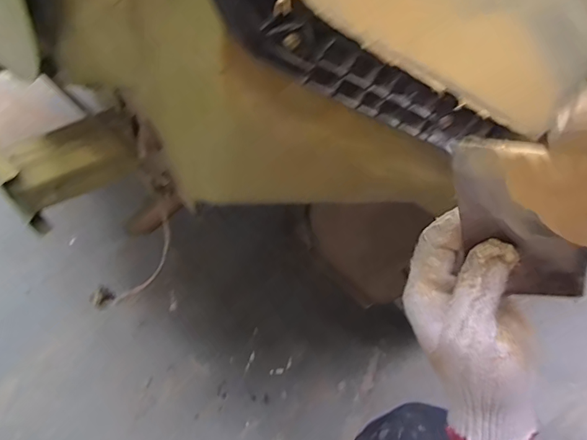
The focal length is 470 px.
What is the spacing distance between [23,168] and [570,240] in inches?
21.06

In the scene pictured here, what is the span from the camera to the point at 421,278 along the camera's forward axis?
1.044ft

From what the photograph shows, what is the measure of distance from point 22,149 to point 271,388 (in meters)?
0.617

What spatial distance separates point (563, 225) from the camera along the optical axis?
10.64 inches

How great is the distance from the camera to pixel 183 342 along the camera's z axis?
0.966 meters

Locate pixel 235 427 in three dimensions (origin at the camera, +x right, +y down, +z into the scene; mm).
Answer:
(-108, 390, 879)

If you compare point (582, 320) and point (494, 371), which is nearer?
point (494, 371)

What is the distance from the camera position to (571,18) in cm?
33.2

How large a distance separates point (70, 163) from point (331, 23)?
1.296ft

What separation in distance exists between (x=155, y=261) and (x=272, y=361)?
1.088ft

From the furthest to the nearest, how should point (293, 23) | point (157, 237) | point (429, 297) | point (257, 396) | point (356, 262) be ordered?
1. point (157, 237)
2. point (257, 396)
3. point (356, 262)
4. point (429, 297)
5. point (293, 23)

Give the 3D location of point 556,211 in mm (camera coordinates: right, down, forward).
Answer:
(151, -5, 263)

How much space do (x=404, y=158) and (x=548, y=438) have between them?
68.9 cm

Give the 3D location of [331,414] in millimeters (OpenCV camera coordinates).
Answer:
(74, 371, 891)

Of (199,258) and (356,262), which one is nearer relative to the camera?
(356,262)

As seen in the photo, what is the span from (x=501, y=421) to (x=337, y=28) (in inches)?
10.80

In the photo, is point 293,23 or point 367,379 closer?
point 293,23

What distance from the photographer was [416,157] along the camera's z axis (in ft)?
1.277

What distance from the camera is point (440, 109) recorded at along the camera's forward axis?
356mm

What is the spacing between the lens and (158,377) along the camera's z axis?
920mm

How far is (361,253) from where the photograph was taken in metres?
0.664

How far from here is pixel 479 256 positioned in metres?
0.293

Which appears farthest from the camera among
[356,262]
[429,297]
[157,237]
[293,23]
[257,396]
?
[157,237]
